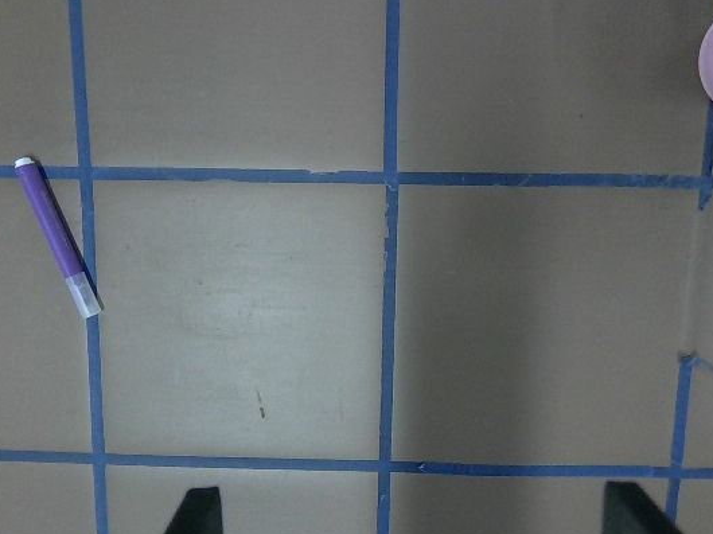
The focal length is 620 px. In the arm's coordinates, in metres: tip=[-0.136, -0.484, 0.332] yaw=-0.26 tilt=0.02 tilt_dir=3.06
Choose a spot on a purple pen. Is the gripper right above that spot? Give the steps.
Purple pen: at (58, 237)
Going straight down, the gripper lands at: (386, 295)
Error right in the picture ≈ -0.261 m
Error up in the picture ≈ 0.052 m
Picture right, in the arm's axes = (cos(yaw), sin(yaw)) = (cos(-0.26), sin(-0.26)) = (0.966, -0.257)
Picture up, in the arm's axes = (-sin(yaw), cos(yaw)) = (0.257, 0.966)
Move = error right · picture right + error up · picture up = -0.261 · (0.966, -0.257) + 0.052 · (0.257, 0.966) = (-0.239, 0.117) m
Target = tip + move = (-0.136, -0.484) + (-0.239, 0.117) = (-0.375, -0.367) m
Length of the move = √((-0.239)² + 0.117²) = 0.266 m
Lined up (within 0.02 m)? 0.266 ≥ 0.02, so no
